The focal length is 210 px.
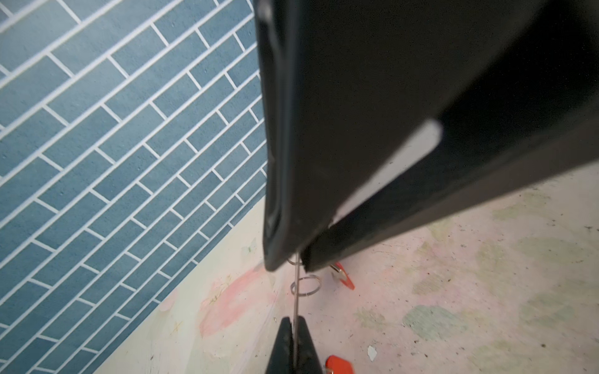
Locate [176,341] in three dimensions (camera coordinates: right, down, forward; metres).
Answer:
(-0.215, 0.239, 0.393)

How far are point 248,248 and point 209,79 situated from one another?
1.161 feet

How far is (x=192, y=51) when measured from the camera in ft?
1.396

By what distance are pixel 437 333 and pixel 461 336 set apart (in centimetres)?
1.7

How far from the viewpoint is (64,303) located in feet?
1.454

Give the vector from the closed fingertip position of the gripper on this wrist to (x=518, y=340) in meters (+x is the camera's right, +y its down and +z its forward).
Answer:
(0.178, 0.047, 0.068)

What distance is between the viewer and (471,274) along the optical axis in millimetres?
204

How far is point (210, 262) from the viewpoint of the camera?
0.504m

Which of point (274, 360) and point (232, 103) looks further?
point (232, 103)

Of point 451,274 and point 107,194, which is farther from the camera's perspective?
point 107,194

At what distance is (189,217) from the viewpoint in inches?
20.55

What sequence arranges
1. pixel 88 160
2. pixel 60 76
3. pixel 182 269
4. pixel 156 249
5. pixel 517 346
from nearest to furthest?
pixel 517 346 < pixel 60 76 < pixel 88 160 < pixel 156 249 < pixel 182 269

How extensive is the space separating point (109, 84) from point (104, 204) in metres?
0.215

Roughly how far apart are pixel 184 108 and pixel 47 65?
199 millimetres

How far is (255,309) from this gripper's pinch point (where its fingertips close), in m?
0.269

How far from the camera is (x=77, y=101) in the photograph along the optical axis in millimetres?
367

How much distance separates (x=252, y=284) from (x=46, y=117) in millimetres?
439

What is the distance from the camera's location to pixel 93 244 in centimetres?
43.9

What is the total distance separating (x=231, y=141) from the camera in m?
0.516

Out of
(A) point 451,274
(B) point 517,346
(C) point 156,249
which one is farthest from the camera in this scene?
(C) point 156,249

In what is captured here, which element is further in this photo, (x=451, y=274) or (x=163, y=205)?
(x=163, y=205)

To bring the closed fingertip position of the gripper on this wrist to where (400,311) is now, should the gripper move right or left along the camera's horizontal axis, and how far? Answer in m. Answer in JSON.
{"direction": "right", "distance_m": 0.115}

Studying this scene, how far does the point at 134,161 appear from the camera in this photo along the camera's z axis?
43.2cm

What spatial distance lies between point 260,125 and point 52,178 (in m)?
0.412

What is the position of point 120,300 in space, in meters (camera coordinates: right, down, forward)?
(-0.406, 0.213, 0.498)

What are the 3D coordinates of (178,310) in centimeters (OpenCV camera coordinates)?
(-24.4, 21.4, 45.4)

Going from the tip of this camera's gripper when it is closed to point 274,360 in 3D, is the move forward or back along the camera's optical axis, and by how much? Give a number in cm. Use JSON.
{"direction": "back", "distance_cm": 2.5}
